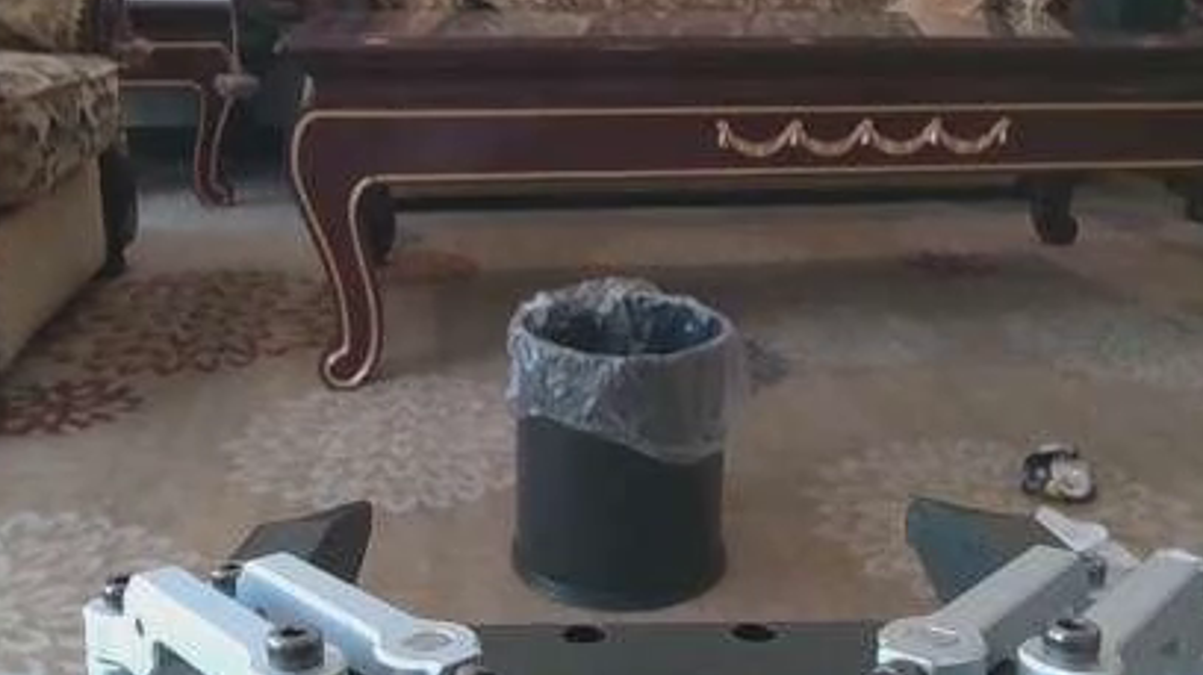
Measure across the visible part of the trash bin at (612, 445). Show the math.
Physical span ≈ 20.1 cm
Opposite edges: (517, 445), (723, 445)
Span in the image = 723 - 517 = 206 px
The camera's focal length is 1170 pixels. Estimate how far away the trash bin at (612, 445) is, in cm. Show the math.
Depth = focal length × physical span / span in the image = 1170 × 20.1 / 206 = 114.2 cm
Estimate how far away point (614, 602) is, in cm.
112.4
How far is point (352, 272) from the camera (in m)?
1.671
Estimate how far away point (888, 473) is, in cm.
144.7
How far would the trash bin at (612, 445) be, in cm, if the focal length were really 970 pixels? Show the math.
Depth = focal length × physical span / span in the image = 970 × 20.1 / 206 = 94.6 cm
